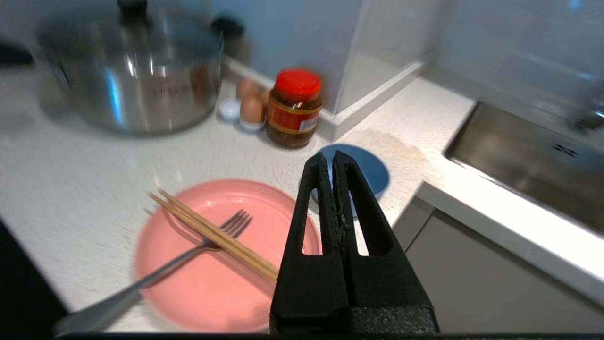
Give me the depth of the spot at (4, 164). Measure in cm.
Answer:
Around 40.7 cm.
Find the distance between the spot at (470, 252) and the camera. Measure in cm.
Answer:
Close to 55.2 cm.
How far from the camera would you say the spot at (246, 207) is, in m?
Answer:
Maybe 0.407 m.
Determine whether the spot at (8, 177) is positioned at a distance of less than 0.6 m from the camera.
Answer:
yes
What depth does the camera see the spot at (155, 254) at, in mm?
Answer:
334 mm or so.
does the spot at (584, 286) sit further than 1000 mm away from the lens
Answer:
no
